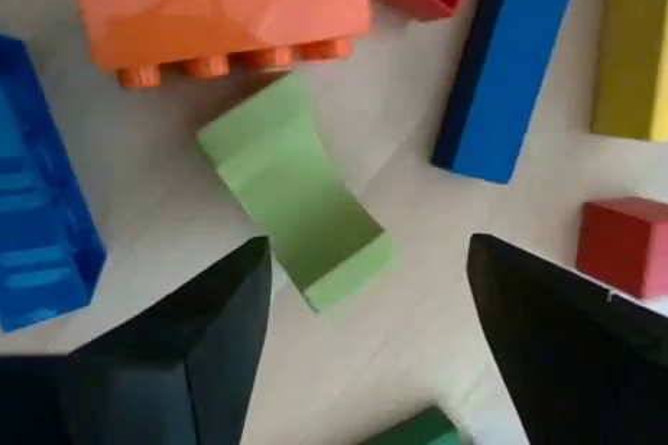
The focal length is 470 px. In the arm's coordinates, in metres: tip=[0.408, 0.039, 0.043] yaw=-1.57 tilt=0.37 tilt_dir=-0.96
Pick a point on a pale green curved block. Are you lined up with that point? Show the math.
Pale green curved block: at (292, 192)
Going straight down, the gripper lands at: (341, 244)
Error right in the picture: about -0.012 m
Error up in the picture: about 0.013 m
Picture right, in the arm's axes = (cos(yaw), sin(yaw)) = (cos(-1.57), sin(-1.57)) = (0.001, -1.000)
Picture up, in the arm's axes = (-sin(yaw), cos(yaw)) = (1.000, 0.001)
Move = error right * picture right + error up * picture up = -0.012 * (0.001, -1.000) + 0.013 * (1.000, 0.001) = (0.013, 0.012) m
New position = tip + move = (0.408, 0.039) + (0.013, 0.012) = (0.421, 0.051) m
Distance to move = sqrt(0.013^2 + 0.012^2) = 0.018 m
Lined up (within 0.02 m)? 0.018 < 0.02, so yes
